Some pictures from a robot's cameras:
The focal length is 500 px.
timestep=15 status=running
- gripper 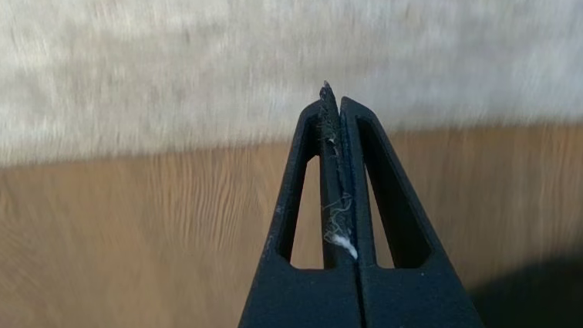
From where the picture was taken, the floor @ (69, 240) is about 565 millimetres away.
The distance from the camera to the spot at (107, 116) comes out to 476 millimetres.
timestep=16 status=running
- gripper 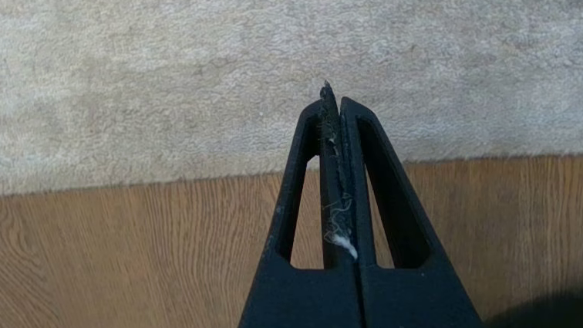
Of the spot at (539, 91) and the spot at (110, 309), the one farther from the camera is the spot at (110, 309).
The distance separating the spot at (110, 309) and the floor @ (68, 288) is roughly 54 millimetres.
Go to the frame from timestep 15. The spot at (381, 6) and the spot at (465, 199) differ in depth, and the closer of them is the spot at (381, 6).
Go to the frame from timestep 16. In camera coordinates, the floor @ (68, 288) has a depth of 580 millimetres.
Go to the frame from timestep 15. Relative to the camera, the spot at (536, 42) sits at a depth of 423 millimetres.
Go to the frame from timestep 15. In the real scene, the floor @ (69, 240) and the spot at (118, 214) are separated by 73 millimetres, point to point.
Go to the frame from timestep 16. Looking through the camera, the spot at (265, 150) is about 482 millimetres away.
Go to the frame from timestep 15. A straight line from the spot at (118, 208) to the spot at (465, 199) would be 366 millimetres long.
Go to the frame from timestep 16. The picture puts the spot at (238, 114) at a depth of 468 millimetres.
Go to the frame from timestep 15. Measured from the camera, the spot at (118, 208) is 540 millimetres away.
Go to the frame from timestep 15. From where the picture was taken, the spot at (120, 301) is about 605 millimetres away.
